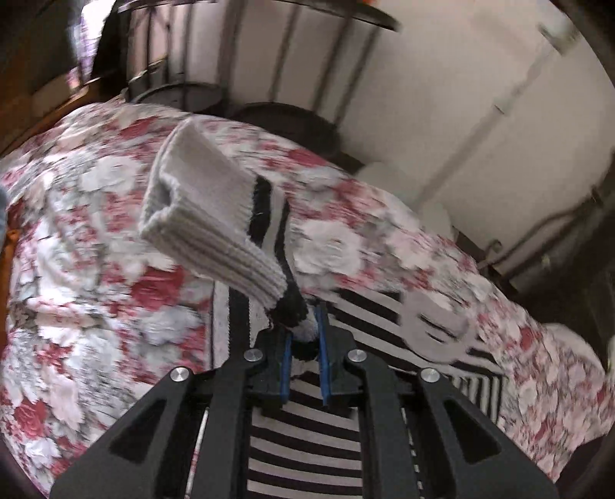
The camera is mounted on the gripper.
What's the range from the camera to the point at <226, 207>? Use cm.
7 cm.
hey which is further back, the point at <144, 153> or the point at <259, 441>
The point at <144, 153>.
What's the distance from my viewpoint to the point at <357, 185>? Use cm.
33 cm.
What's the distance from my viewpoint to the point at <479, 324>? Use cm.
28 cm.
